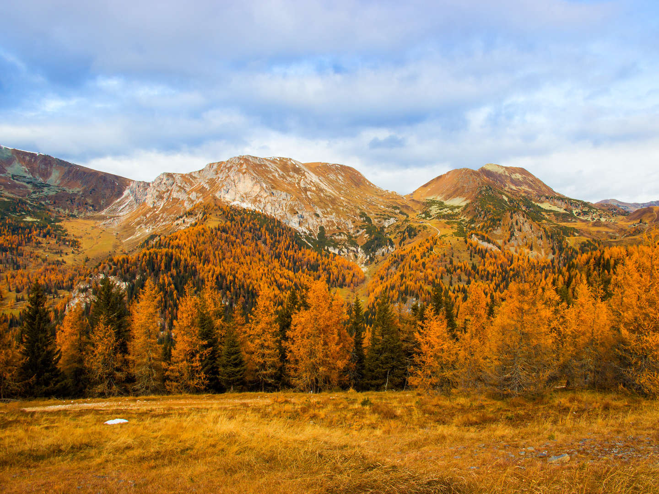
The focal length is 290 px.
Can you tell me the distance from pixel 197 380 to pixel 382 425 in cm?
2942

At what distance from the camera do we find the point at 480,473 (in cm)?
750

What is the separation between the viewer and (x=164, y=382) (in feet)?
135

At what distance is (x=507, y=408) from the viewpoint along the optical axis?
18750 millimetres

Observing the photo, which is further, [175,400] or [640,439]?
[175,400]

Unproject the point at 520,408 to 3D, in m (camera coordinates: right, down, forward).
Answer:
(11.94, 10.14, 18.25)

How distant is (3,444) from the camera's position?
11.2m

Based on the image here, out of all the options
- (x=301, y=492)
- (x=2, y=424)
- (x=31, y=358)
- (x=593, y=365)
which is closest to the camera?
(x=301, y=492)

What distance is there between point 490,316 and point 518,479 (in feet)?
170

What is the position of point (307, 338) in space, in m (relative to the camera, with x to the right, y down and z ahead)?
(-2.51, 10.58, 33.59)

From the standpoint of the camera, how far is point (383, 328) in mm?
44812

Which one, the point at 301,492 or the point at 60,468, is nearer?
the point at 301,492

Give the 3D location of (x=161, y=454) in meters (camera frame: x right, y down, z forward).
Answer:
(-6.25, 7.71, 10.82)

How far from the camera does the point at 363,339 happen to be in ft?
163

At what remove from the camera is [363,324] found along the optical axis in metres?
49.2

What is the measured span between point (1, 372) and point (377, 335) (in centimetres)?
4700

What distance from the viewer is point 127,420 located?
658 inches

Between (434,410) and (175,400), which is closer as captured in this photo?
(434,410)

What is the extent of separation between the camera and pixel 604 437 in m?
11.0

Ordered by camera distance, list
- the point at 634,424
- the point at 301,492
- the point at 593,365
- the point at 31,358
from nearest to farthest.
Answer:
the point at 301,492, the point at 634,424, the point at 593,365, the point at 31,358

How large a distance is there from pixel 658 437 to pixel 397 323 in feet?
121

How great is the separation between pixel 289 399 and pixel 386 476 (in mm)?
20969

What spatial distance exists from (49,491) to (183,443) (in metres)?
5.33
